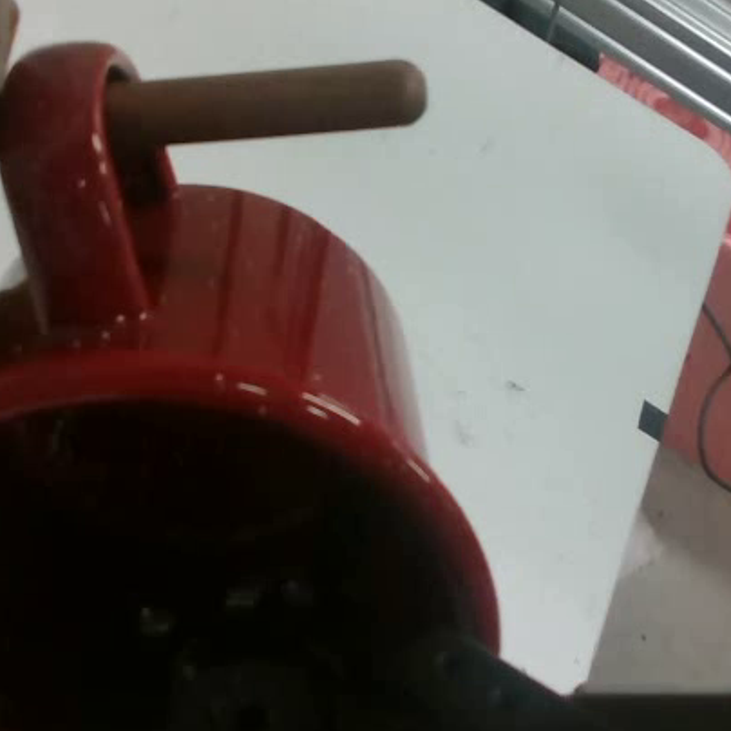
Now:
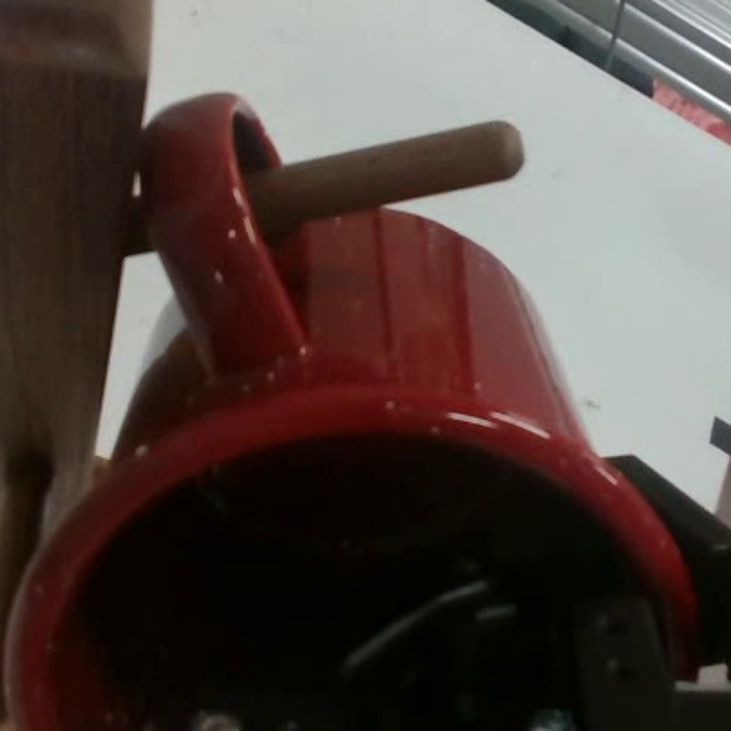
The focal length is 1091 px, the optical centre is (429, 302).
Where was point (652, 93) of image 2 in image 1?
[597, 66]
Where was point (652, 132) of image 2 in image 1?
[589, 104]
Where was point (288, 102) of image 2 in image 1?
[202, 62]
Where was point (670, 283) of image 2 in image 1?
[603, 261]
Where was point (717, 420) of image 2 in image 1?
[646, 404]
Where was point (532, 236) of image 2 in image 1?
[460, 210]
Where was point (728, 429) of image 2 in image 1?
[657, 414]
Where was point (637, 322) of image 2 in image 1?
[567, 302]
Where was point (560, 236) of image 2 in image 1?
[489, 210]
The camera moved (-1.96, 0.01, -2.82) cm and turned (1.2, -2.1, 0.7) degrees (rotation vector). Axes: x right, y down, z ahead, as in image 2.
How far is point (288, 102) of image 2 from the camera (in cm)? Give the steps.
In image 1: (202, 62)
Lens distortion: small
Corrected for the turn = (202, 62) rotated by (-1.2, 2.1, -0.7) degrees = (242, 90)
Disparity in x = 242 - 288 = -46 px
Pixels from centre = 242 - 429 = -187 px
Depth = (focal length × move right - pixels from centre × move ahead) / disparity = (1091 × (-1.96) - (-187) × (-2.82)) / (-46) = (-2138.36 - 527.34) / (-46) = -2665.7 / (-46) = 57.9 cm
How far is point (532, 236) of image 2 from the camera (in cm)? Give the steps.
In image 1: (460, 210)
Lens distortion: small
Corrected for the turn = (460, 210) rotated by (-1.2, 2.1, -0.7) degrees = (499, 232)
Disparity in x = 499 - 532 = -33 px
Pixels from centre = 499 - 429 = 70 px
Depth = (focal length × move right - pixels from centre × move ahead) / disparity = (1091 × (-1.96) - 70 × (-2.82)) / (-33) = (-2138.36 - (-197.4)) / (-33) = -1940.96 / (-33) = 58.8 cm
